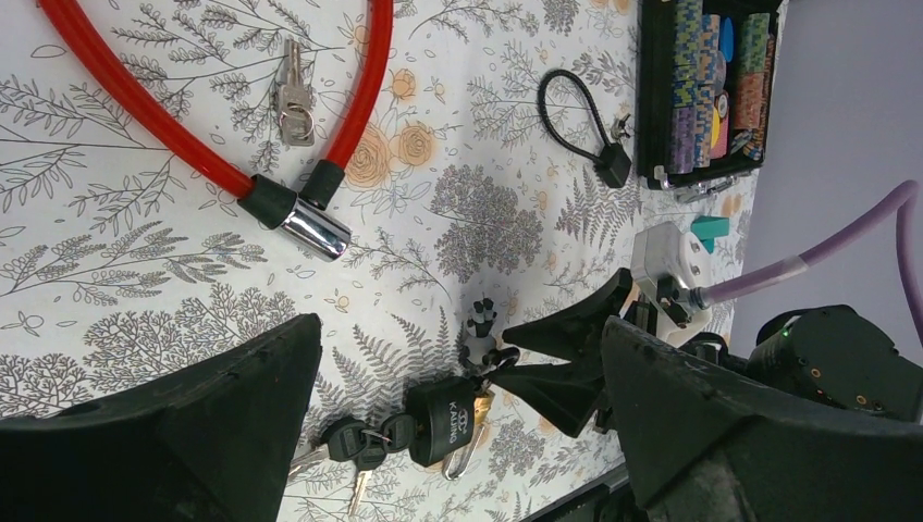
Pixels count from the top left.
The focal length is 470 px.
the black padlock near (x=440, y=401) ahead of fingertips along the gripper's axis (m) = 0.060
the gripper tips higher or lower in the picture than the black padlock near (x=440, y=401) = higher
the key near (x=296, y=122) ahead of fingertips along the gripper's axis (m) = 0.145
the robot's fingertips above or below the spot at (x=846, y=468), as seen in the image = above
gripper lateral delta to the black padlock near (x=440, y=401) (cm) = 1.5 to the left
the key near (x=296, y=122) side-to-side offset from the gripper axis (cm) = 9.1 to the left
